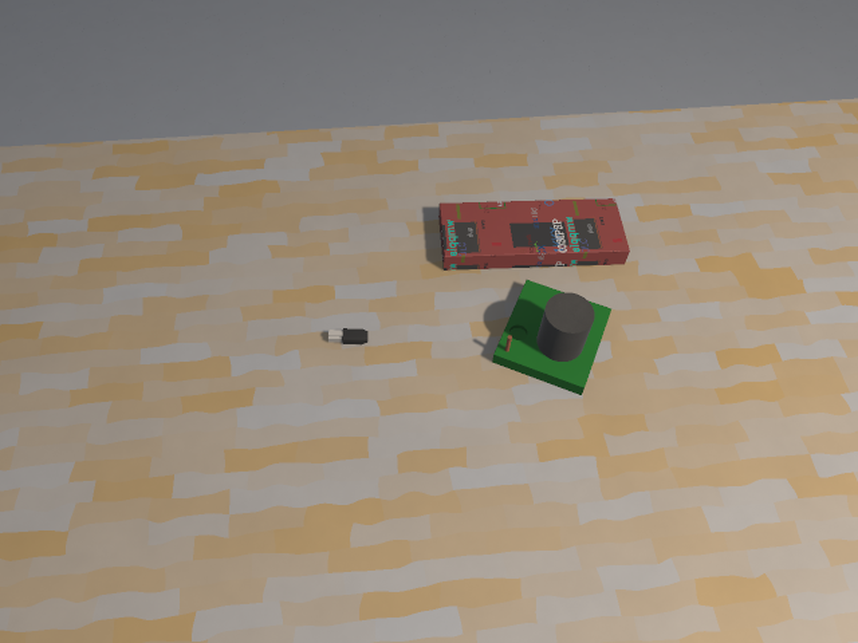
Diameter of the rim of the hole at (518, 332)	1.9 cm
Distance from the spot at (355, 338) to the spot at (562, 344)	21.5 cm
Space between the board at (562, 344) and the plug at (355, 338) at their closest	13.4 cm
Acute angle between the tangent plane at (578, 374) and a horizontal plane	0°
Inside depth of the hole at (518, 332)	0.6 cm
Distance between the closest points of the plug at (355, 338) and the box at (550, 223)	12.2 cm
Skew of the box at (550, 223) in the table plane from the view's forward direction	84°
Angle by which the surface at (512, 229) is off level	0°
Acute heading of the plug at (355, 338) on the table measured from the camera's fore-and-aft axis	88°
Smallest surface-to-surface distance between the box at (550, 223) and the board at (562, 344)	2.8 cm
